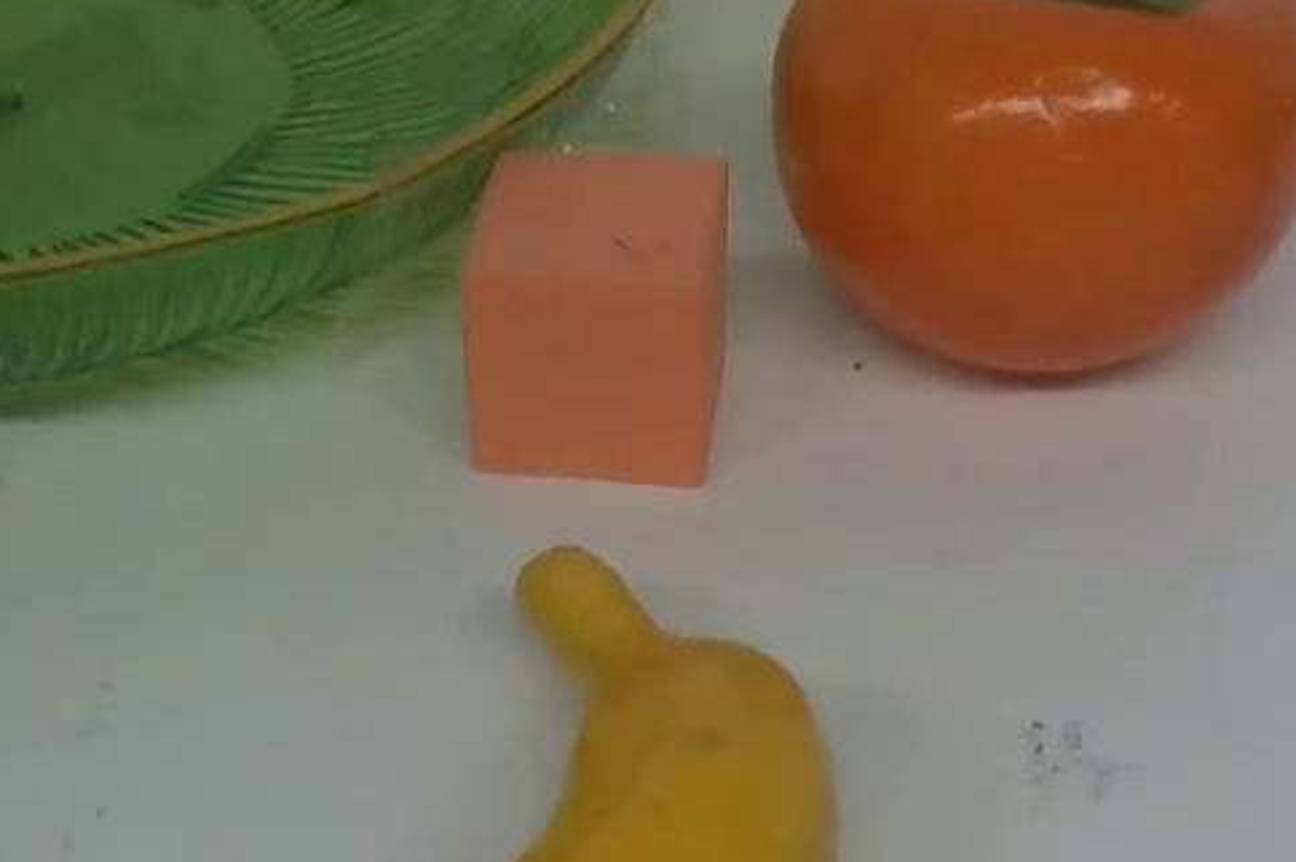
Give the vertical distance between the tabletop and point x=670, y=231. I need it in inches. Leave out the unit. 1.4
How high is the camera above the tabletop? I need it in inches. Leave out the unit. 8.5
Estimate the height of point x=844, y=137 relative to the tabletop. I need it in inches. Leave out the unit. 1.7
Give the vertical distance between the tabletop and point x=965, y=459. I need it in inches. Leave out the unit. 0.0
